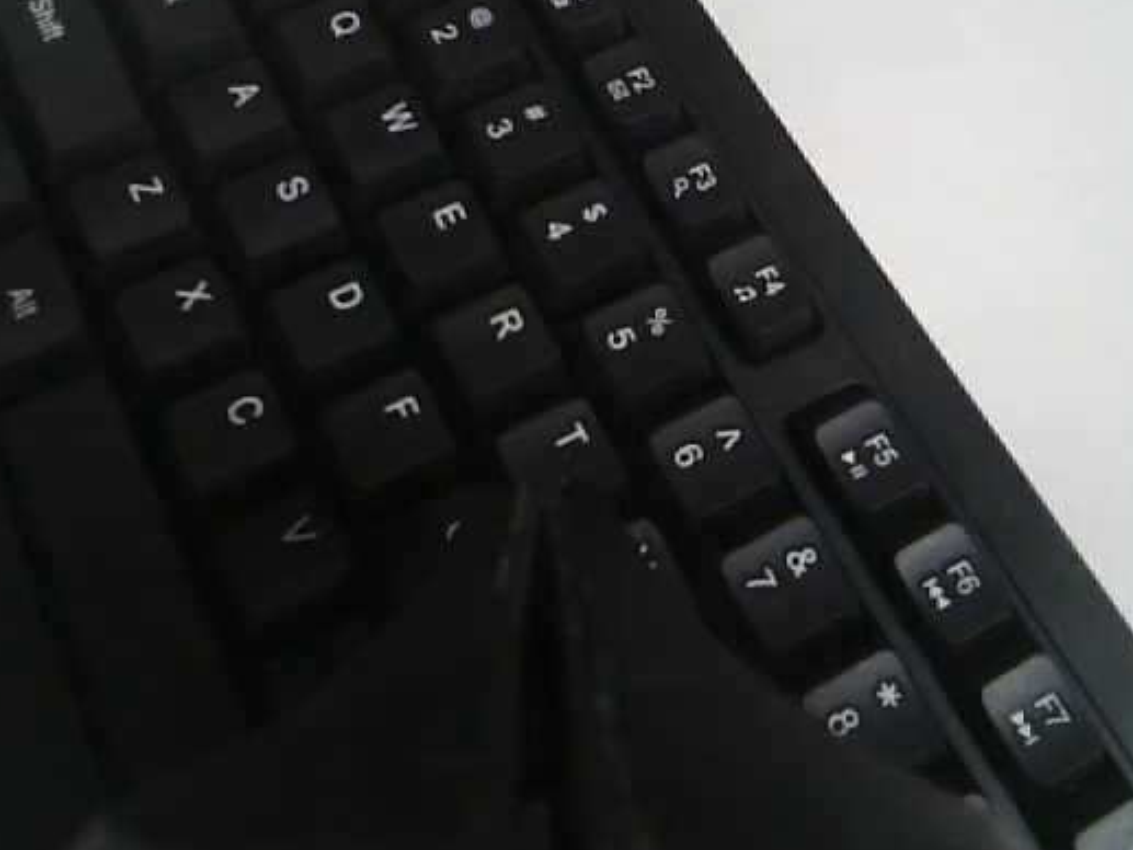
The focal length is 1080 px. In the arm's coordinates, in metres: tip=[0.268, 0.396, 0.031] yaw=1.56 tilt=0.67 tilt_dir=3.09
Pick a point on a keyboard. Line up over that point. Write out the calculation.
Keyboard: pixel (310, 193)
Spot straight below the gripper: (528, 626)
Offset right in the image ≈ -0.033 m
Offset up in the image ≈ 0.061 m
Image right, in the arm's axes = (cos(yaw), sin(yaw)) = (cos(1.56), sin(1.56)) = (0.011, 1.000)
Image up, in the arm's axes = (-sin(yaw), cos(yaw)) = (-1.000, 0.011)
Move = offset right · image right + offset up · image up = -0.033 · (0.011, 1.000) + 0.061 · (-1.000, 0.011) = (-0.061, -0.032) m
Goal = tip + move = (0.268, 0.396) + (-0.061, -0.032) = (0.207, 0.364) m
Length of the move = √((-0.061)² + (-0.032)²) = 0.069 m
Lined up before moving (within 0.02 m)? 0.069 ≥ 0.02, so no
